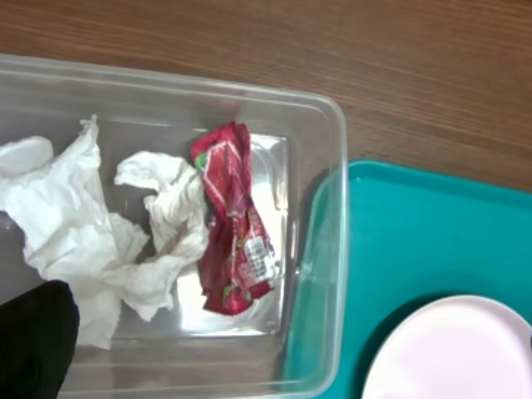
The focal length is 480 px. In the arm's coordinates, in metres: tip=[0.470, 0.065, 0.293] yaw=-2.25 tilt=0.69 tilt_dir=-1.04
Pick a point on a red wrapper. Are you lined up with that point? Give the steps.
Red wrapper: pixel (238, 262)
Going straight down, the gripper lands at: (203, 247)
Error right in the image ≈ 0.026 m
Error up in the image ≈ -0.011 m
Image right, in the arm's axes = (cos(yaw), sin(yaw)) = (cos(-2.25), sin(-2.25)) = (-0.628, -0.778)
Image up, in the arm's axes = (-sin(yaw), cos(yaw)) = (0.778, -0.628)
Move = error right · image right + error up · image up = 0.026 · (-0.628, -0.778) + (-0.011) · (0.778, -0.628) = (-0.025, -0.013) m
Target = tip + move = (0.470, 0.065) + (-0.025, -0.013) = (0.445, 0.052) m
Distance to move = √((-0.025)² + (-0.013)²) = 0.028 m
Lined up (within 0.02 m)? 0.028 ≥ 0.02, so no
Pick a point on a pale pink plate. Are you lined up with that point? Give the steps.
Pale pink plate: pixel (455, 353)
Going straight down, the gripper lands at: (203, 247)
Error right in the image ≈ 0.223 m
Error up in the image ≈ -0.094 m
Image right, in the arm's axes = (cos(yaw), sin(yaw)) = (cos(-2.25), sin(-2.25)) = (-0.628, -0.778)
Image up, in the arm's axes = (-sin(yaw), cos(yaw)) = (0.778, -0.628)
Move = error right · image right + error up · image up = 0.223 · (-0.628, -0.778) + (-0.094) · (0.778, -0.628) = (-0.213, -0.114) m
Target = tip + move = (0.470, 0.065) + (-0.213, -0.114) = (0.257, -0.049) m
Distance to move = √((-0.213)² + (-0.114)²) = 0.242 m
Lined up (within 0.02 m)? 0.242 ≥ 0.02, so no
